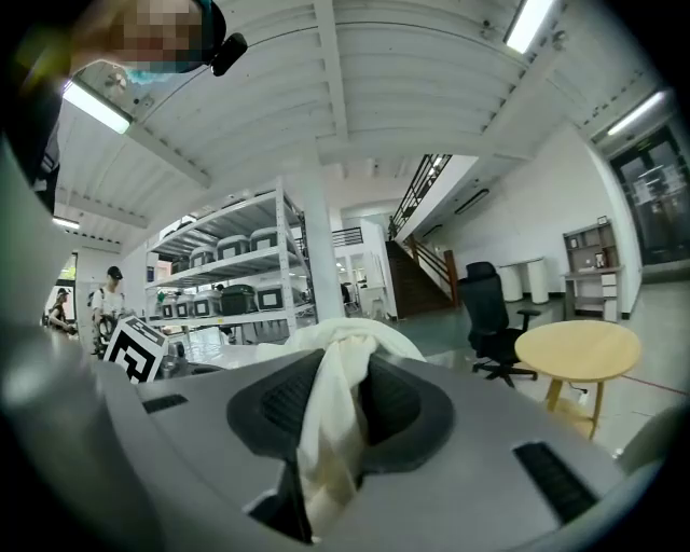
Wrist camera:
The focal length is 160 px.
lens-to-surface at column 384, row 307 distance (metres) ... 3.76
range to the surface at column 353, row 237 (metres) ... 7.97
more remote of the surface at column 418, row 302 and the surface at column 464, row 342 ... surface at column 418, row 302
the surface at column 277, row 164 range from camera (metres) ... 1.68
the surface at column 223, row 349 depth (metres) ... 1.47
